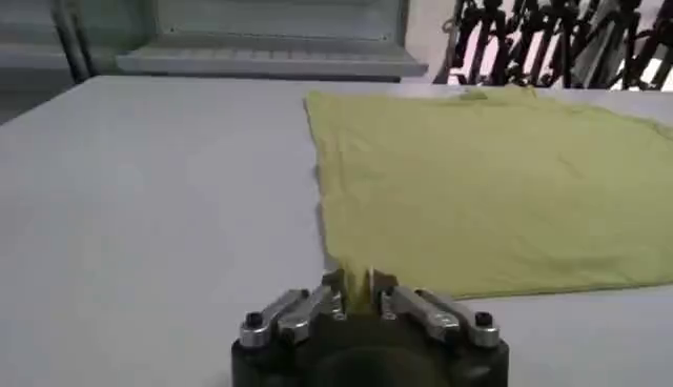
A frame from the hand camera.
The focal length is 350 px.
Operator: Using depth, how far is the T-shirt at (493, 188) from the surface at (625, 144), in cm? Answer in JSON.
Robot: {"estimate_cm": 26.2}
